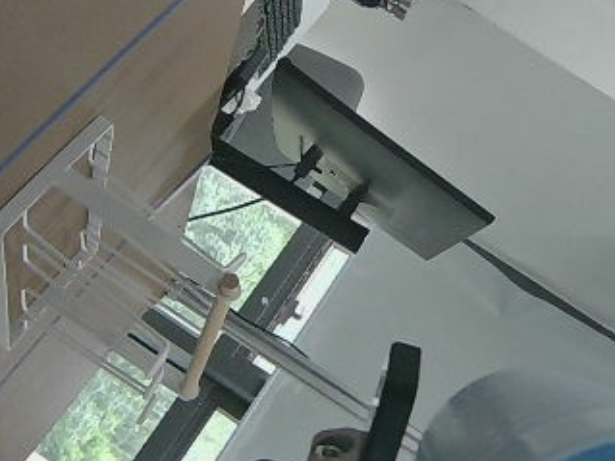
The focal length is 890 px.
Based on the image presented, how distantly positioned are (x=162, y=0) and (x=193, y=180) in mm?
494

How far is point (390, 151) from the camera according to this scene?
104.0cm

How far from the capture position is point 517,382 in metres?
0.23

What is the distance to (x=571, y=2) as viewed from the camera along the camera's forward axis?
8.089ft

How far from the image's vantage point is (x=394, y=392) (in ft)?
0.70

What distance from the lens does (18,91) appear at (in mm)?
572

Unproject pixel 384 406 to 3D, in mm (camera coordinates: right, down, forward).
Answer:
(18, 41, 215)

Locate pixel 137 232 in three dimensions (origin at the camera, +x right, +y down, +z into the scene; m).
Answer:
(-0.128, 0.001, 0.690)

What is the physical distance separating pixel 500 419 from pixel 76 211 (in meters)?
0.66

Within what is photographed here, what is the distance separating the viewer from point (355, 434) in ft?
0.77

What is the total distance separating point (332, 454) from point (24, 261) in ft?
1.90

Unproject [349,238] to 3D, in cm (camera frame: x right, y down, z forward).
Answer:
(6.1, 1.1, 127.8)

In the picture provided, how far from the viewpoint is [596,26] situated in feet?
8.03

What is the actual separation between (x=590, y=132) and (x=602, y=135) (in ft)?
0.11

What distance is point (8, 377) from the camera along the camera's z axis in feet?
3.15

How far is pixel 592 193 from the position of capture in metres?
2.65

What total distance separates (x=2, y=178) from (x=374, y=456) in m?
0.48
